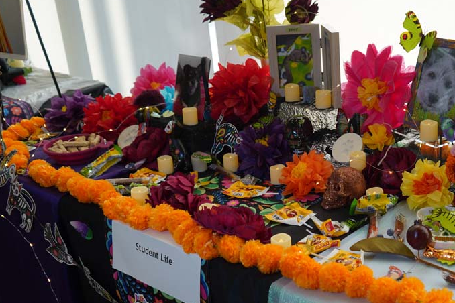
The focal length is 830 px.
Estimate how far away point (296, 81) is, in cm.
195.5
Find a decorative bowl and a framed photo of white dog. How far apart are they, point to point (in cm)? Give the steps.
Decorative bowl: at (74, 155), depth: about 191.7 cm
Framed photo of white dog: at (443, 84), depth: about 177.9 cm
Difference in the image plane: about 84.8 cm
Depth difference = 191.7 - 177.9 = 13.8 cm
Distance = sqrt(difference in the image plane^2 + depth difference^2) = sqrt(84.8^2 + 13.8^2) = 85.9 cm
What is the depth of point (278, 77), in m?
1.966
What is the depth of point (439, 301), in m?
1.303
